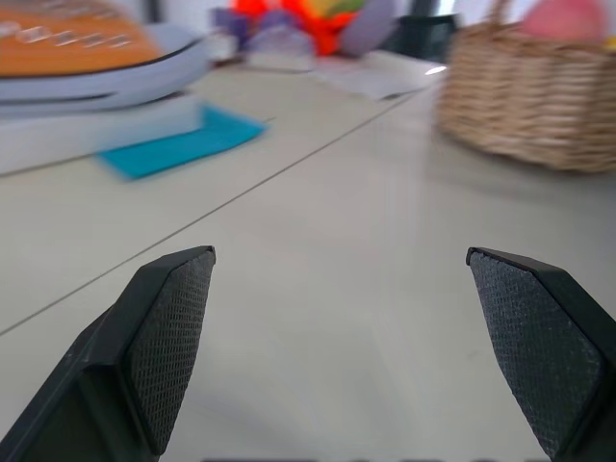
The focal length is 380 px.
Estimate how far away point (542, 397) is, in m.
0.071
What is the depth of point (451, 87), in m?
0.372
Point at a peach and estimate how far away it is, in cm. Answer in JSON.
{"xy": [568, 17], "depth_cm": 29.9}
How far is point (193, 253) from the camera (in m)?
0.092
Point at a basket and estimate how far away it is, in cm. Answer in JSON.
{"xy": [510, 107], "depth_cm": 32.8}
